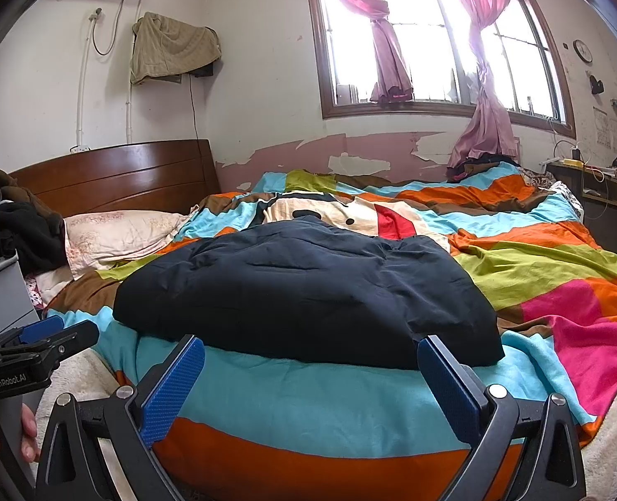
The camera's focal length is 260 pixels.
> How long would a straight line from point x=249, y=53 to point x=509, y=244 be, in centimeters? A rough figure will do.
189
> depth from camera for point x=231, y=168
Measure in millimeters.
1751
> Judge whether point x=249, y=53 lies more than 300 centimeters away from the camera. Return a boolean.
false
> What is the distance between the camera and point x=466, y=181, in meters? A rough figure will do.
1.08
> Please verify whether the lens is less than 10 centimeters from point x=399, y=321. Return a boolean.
false
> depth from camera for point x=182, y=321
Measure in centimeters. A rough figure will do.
27
